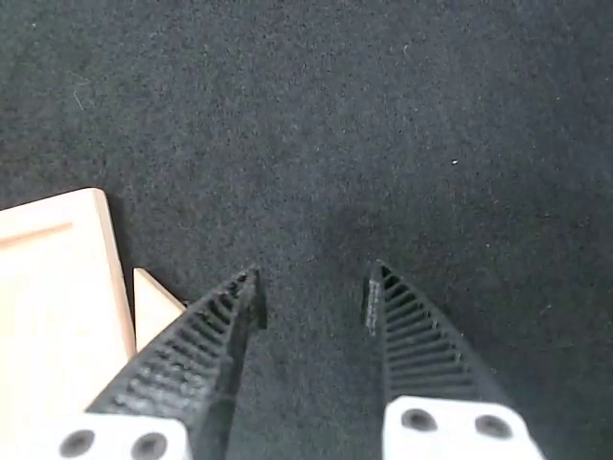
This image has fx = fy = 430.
how far the point at 364,328 from the point at 124,171
(A) 582 mm (B) 111 mm (C) 335 mm (D) 193 mm
(B)
From the camera's point of view, which is nearer: the point at 101,162 or the point at 215,394?
(A) the point at 215,394 (B) the point at 101,162
(A)
please estimate depth for the point at 124,171
(A) 122 mm (B) 173 mm (C) 85 mm
(B)
How much distance separates the camera from the point at 79,137?
(A) 176 mm (B) 103 mm (C) 303 mm (D) 520 mm
(A)
Judging from the image, how far is the point at 57,373 from the point at 79,137?
(A) 50 mm (B) 92 mm
(B)
If you stretched a string from the point at 502,71 straight to the point at 101,162, how long would it be?
(A) 76 mm (B) 158 mm
(B)
If I'm looking through this camera, how far away is the point at 364,328?
(A) 157 mm (B) 73 mm (C) 342 mm
(A)
